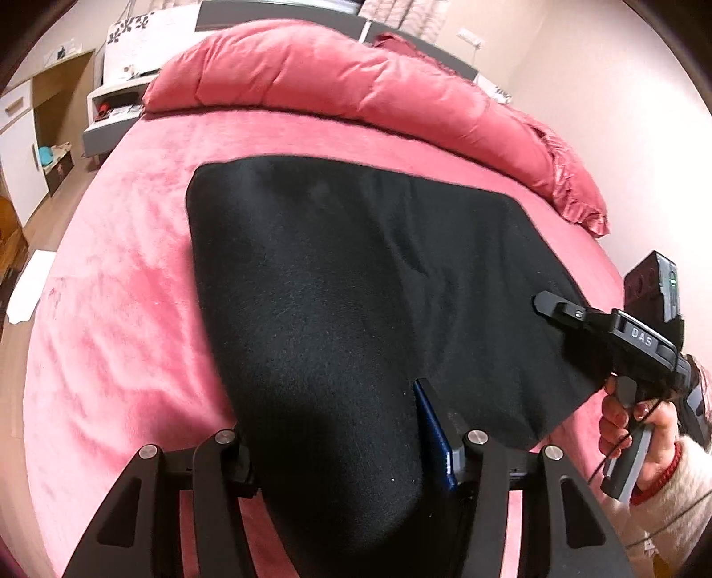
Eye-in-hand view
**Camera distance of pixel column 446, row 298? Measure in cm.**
16.1

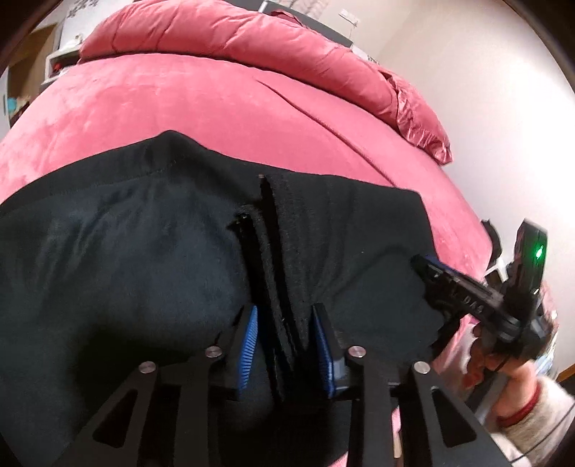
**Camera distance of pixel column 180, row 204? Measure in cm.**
12.9

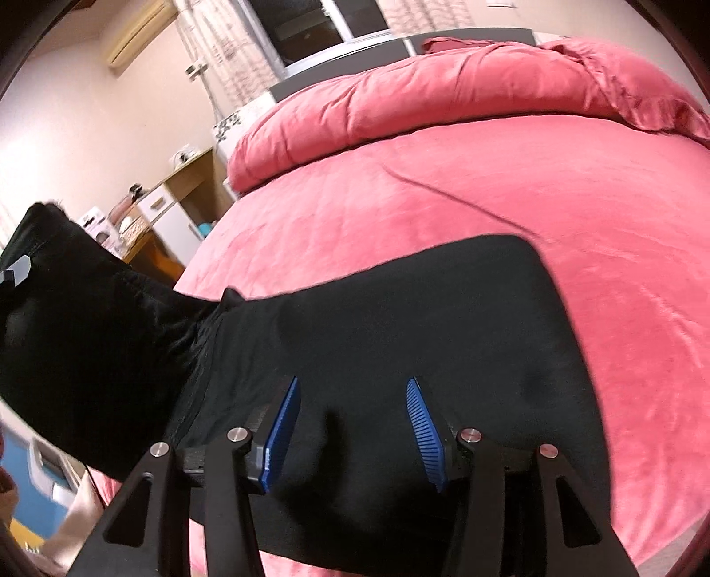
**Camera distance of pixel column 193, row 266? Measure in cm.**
53.9

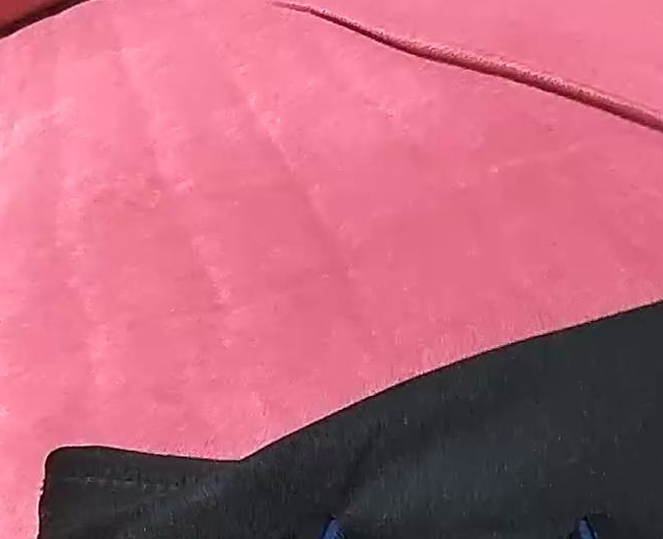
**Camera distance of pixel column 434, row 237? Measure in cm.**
21.7

